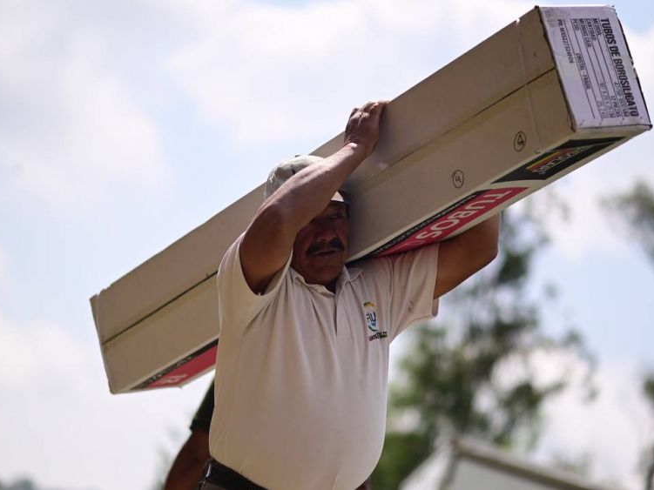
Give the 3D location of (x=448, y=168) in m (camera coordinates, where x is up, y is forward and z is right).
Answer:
(0.23, 3.09, 0.36)

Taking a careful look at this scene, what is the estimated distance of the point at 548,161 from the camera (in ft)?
9.78

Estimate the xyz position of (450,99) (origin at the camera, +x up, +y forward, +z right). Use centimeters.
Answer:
(42, 305, 36)

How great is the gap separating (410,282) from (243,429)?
788 mm

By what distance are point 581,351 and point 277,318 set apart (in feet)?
88.2

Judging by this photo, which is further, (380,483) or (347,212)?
(380,483)

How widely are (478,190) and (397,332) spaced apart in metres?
0.63

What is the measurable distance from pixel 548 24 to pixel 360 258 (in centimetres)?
101

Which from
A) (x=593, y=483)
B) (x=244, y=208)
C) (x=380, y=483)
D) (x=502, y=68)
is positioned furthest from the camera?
(x=380, y=483)

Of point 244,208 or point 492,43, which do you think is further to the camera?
point 244,208

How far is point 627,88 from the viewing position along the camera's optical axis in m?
2.87

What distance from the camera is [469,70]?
3.01m

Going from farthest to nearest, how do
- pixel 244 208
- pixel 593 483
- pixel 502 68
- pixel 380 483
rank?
pixel 380 483 > pixel 593 483 > pixel 244 208 > pixel 502 68

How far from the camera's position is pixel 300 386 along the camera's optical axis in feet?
9.66

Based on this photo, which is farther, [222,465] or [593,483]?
[593,483]

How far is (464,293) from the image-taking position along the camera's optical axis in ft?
95.6

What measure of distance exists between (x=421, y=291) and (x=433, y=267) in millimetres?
89

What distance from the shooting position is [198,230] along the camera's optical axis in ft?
12.0

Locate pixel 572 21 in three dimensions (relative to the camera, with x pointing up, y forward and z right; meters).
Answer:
(0.61, 2.87, 0.67)

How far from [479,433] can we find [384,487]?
323cm

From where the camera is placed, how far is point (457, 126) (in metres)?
3.05

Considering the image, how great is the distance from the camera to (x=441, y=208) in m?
3.13

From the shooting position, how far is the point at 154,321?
3771 millimetres
